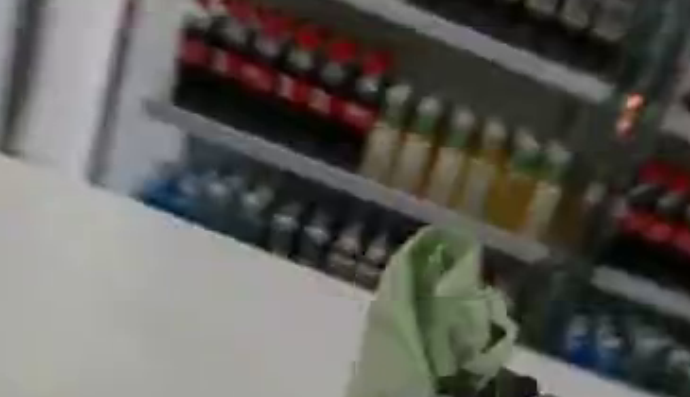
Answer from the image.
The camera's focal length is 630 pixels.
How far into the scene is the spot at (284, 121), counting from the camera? From the lens, the spot at (284, 121) is about 1.36 m away.
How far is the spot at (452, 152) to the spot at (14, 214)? The direct distance between the spot at (452, 152) and the spot at (14, 214) works out to 0.90 m.
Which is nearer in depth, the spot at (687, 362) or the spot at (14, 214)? Looking at the spot at (687, 362) and the spot at (14, 214), what sits nearer the lens is the spot at (14, 214).
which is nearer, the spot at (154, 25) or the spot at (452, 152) In this photo, of the spot at (154, 25) and the spot at (452, 152), the one closer to the camera is the spot at (452, 152).
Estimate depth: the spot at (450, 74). The spot at (450, 74) sits 1.54 m from the camera.
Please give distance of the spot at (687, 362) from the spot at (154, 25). The segment joining the spot at (687, 362) and the spot at (154, 25) has a length of 1.58 m.
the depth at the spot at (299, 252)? In camera coordinates, the spot at (299, 252) has a depth of 1.40 m.
